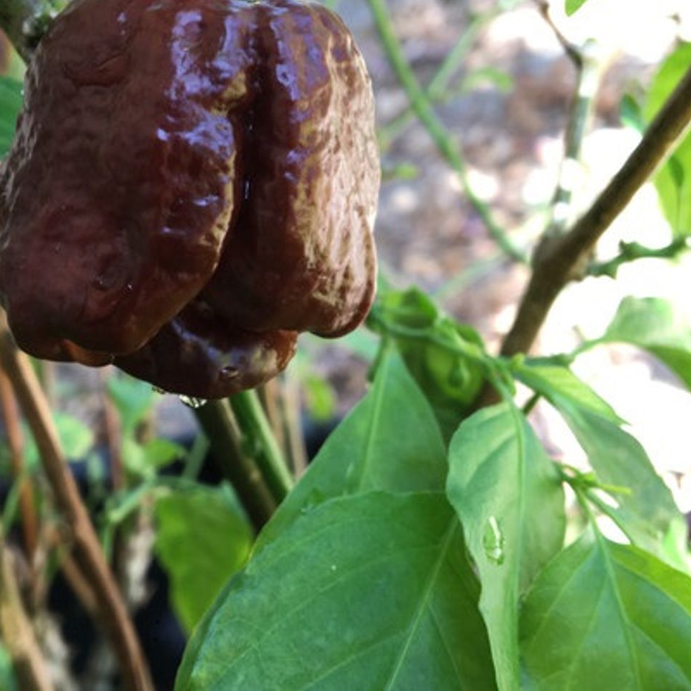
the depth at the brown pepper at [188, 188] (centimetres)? The depth is 18.9 cm.
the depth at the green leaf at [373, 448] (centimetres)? The depth is 21.8 cm.
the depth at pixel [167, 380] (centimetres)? The depth is 19.8 cm.
